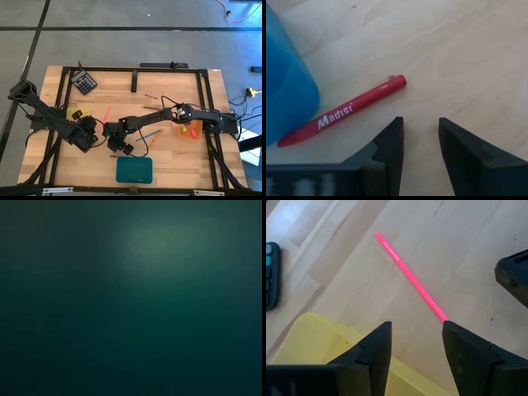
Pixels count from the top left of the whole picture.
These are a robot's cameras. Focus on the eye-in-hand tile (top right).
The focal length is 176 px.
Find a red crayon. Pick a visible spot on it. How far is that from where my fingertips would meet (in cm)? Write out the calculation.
Where the fingertips would meet: pixel (423, 126), depth ~ 10.9 cm
Red crayon: pixel (344, 111), depth ~ 11.5 cm
Forward = object depth - fingertip depth = 11.5 - 10.9 = 0.6 cm
Right of the fingertips ~ -5.1 cm
Down from the fingertips ~ -0.9 cm
Distance = sqrt(forward**2 + right**2 + down**2) = sqrt(0.6**2 + (-5.1)**2 + (-0.9)**2) = 5.2 cm
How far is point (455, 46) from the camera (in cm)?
14.4
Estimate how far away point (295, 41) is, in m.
0.14
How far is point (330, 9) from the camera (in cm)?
14.9
